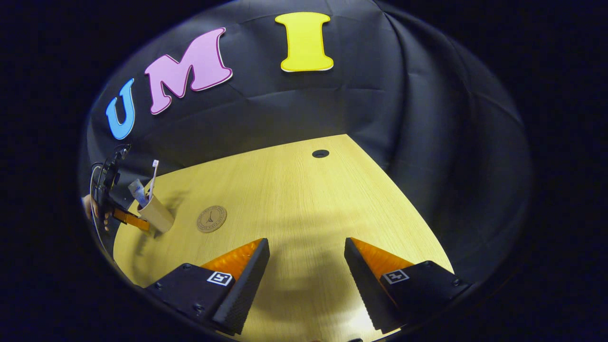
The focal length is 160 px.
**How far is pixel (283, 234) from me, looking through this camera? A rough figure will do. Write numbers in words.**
Twenty-five centimetres.

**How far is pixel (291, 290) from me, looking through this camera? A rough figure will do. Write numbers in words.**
Sixteen centimetres.

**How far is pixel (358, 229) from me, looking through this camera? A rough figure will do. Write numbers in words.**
Twenty-three centimetres.

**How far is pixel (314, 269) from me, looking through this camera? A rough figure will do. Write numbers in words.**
Nineteen centimetres.

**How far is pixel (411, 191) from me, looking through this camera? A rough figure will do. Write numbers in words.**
Forty-eight centimetres.

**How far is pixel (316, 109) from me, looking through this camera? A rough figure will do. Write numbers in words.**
Forty-nine centimetres.

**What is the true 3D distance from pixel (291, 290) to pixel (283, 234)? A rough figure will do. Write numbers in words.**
Twelve centimetres.

